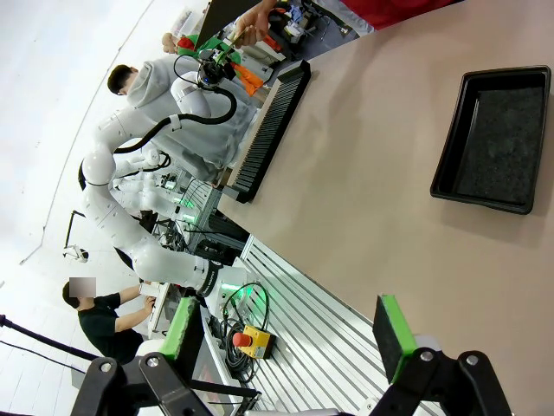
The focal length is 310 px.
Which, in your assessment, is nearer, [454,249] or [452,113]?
[454,249]

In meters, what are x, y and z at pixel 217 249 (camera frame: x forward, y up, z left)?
(2.431, -0.274, 0.475)

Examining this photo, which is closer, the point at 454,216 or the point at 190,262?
the point at 454,216

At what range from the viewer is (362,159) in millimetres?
539

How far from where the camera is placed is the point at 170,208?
2.112m

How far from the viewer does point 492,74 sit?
305mm

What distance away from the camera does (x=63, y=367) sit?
248.7cm

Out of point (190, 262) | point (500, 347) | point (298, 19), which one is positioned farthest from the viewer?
point (298, 19)

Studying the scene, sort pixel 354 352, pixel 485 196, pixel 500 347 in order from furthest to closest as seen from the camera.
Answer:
pixel 354 352 → pixel 485 196 → pixel 500 347

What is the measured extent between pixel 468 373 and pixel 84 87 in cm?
551.7

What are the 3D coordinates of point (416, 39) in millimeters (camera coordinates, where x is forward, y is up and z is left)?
(508, 349, -277)

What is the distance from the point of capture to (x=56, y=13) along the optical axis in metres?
3.393

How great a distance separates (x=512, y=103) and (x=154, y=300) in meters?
2.476

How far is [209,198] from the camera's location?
207.7 centimetres

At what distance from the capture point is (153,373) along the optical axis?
0.088m

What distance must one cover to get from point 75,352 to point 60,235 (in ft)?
17.353

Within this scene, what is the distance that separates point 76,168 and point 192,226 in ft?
12.140

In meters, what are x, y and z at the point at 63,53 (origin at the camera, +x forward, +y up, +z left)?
(3.706, 2.617, 3.476)

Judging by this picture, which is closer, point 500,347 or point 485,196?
point 500,347

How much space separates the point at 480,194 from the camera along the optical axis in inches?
11.82

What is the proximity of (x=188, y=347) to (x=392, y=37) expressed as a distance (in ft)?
2.337

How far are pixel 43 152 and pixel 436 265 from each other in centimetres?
561.0

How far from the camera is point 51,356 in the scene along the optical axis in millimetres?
2520
